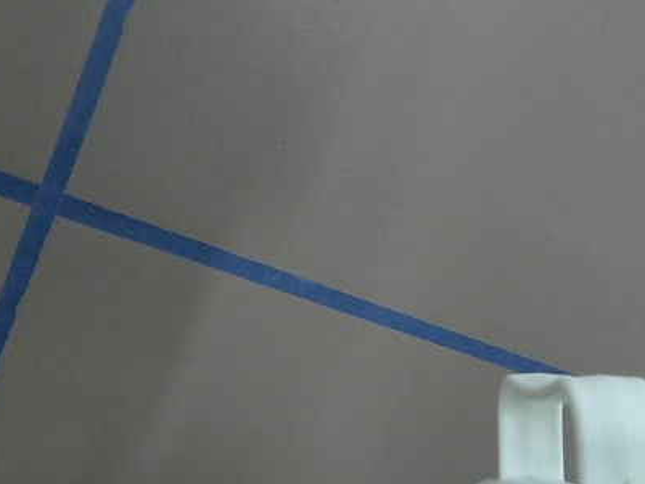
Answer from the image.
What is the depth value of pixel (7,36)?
It's about 0.312 m away.
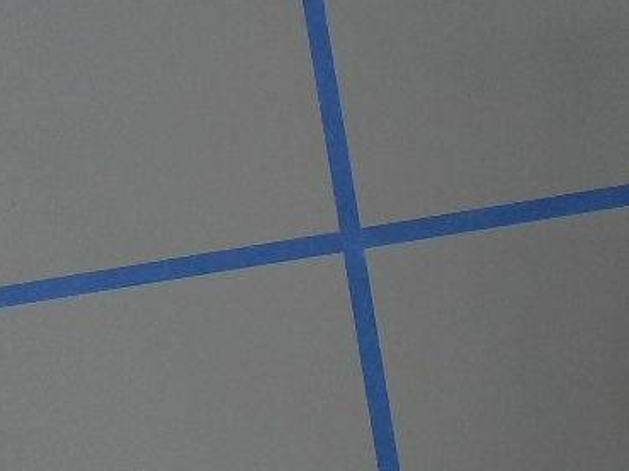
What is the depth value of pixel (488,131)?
It's about 0.376 m away.
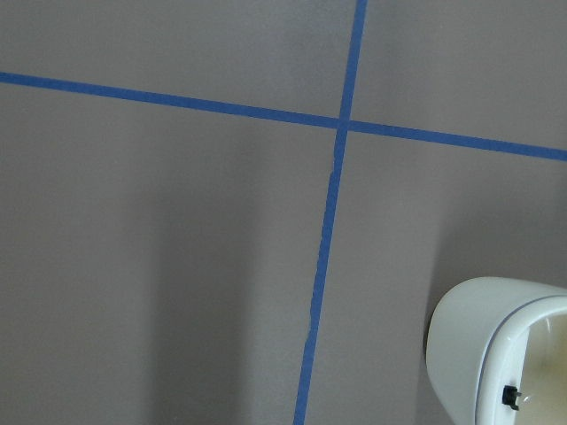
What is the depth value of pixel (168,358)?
It's about 0.388 m away.
